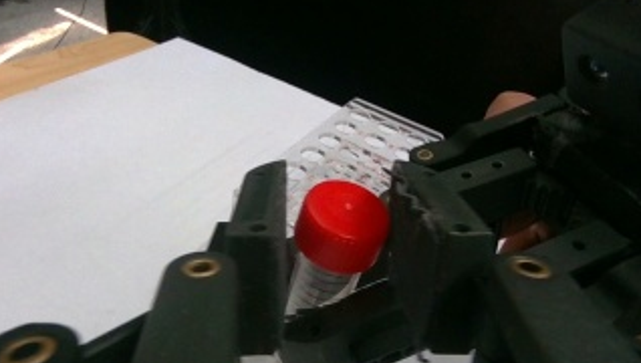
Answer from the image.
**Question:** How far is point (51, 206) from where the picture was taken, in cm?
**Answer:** Its depth is about 29.7 cm.

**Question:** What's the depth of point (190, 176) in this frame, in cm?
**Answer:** About 35.2 cm from the camera.

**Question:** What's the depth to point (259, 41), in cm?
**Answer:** 124.1 cm or so.

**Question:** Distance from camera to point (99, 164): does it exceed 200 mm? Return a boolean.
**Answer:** True

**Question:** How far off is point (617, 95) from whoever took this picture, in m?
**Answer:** Close to 0.131 m.

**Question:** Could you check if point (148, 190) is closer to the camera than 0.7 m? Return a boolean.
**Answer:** True

